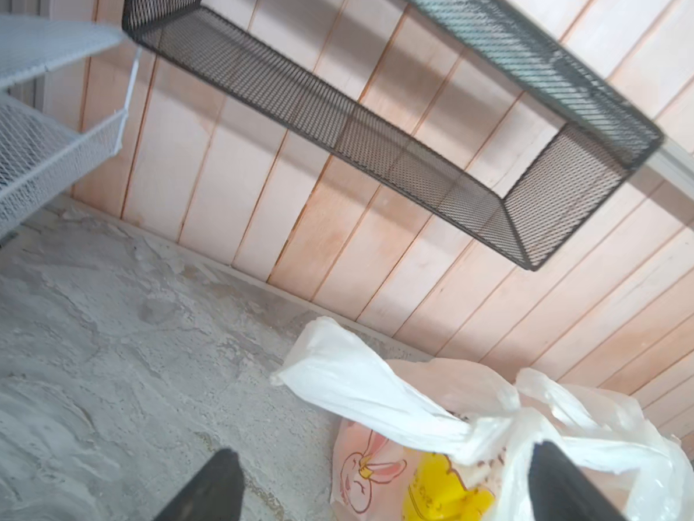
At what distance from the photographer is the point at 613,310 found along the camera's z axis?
0.528m

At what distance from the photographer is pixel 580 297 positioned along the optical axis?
0.520 m

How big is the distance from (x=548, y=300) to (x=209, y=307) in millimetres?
440

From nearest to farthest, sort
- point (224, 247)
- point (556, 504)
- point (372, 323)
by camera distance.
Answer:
point (556, 504), point (224, 247), point (372, 323)

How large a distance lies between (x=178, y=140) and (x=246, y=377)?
0.763ft

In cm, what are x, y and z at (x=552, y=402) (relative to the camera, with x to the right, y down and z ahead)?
(16.6, 10.6, 30.3)

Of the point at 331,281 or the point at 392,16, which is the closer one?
the point at 392,16

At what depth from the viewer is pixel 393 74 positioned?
34.7cm

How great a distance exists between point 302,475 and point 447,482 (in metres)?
0.169

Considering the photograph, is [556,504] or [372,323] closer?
[556,504]

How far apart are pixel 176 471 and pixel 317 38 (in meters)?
0.358

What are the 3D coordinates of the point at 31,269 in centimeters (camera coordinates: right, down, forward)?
(-28.8, 0.6, 39.8)

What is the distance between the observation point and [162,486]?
1.099 feet

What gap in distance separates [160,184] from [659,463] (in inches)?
21.48

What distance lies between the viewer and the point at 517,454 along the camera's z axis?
24.7cm

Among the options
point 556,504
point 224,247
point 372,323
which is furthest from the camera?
point 372,323

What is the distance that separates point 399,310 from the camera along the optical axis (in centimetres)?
53.7

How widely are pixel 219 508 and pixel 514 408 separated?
0.785ft

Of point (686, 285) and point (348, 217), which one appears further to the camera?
point (686, 285)

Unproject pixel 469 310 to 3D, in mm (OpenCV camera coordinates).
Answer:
(175, 66, 541)

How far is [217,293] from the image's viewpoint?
0.471 m

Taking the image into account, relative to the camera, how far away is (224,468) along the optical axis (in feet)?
0.301

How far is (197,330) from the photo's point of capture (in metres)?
0.431
